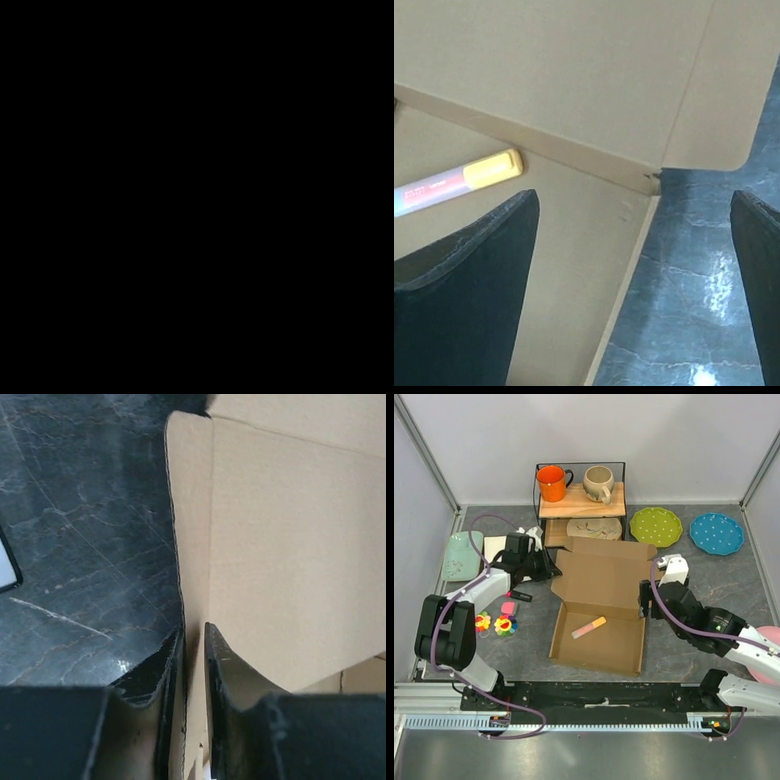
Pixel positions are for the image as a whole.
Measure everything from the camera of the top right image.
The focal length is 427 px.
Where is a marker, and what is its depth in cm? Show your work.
Position in the image: (454, 185)
Edges: (448, 170), (457, 196)
Size in pixels = sqrt((457 - 448)^2 + (196 - 170)^2) = 28 px
Real size: about 2.2 cm
Distance = focal length * real size / size in pixels = 427 * 2.2 / 28 = 33.6 cm
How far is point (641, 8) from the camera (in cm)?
30.8
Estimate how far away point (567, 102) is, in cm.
30.2
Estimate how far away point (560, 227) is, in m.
0.346
